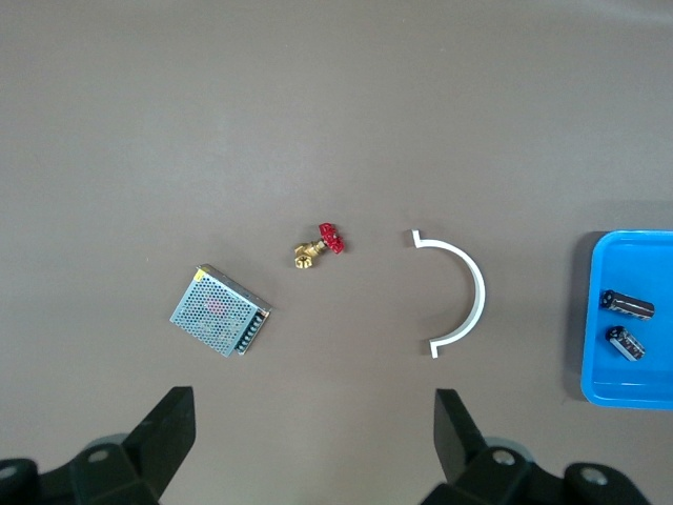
1. how far away is the point at (426, 349) from the camera in this shot
Approximately 64.7 centimeters.
2. the camera and the point at (447, 257) more than 50 centimeters apart? True or false?
true
3. Compute the norm of the vector from the point at (273, 63) to the point at (447, 257).
Straight line: 39.4 centimeters.
4. Tell me the distance from the viewpoint to the point at (531, 439).
It's roughly 65.0 centimeters from the lens.
5. Let me know whether the point at (603, 112) is farther from the camera than 100 centimeters. True or false?
false
6. What's the range from the camera to the point at (580, 38)?
57.2 centimeters, roughly.
